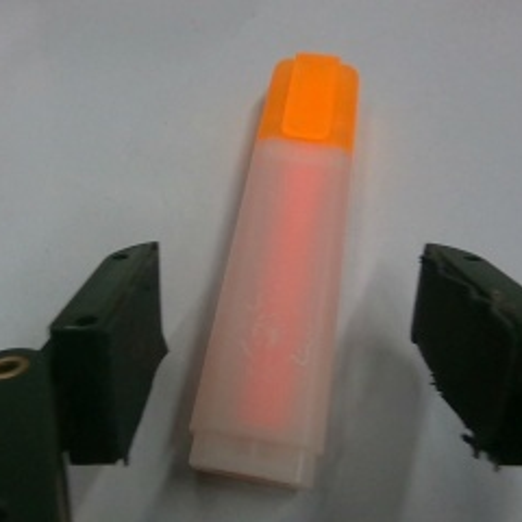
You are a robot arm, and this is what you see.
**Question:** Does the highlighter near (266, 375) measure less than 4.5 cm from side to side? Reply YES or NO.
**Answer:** YES

